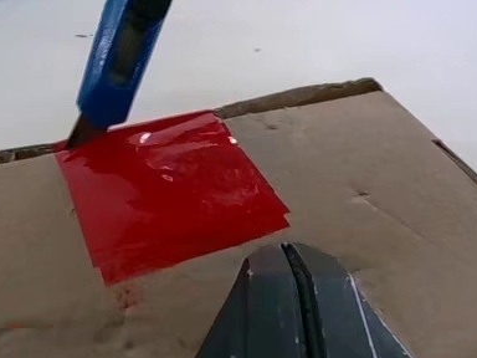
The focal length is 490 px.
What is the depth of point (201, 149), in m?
0.133
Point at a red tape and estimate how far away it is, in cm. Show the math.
Location: (168, 192)
Opposite edges: (80, 220), (251, 161)
Span in the image = √((251 − 80)² + (220 − 161)²) = 181 px
Actual span ≈ 4.6 cm
Distance from the camera = focal length × actual span ÷ span in the image = 490 × 4.6 ÷ 181 = 12.5 cm
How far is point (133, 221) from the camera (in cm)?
11.4
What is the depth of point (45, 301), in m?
0.099
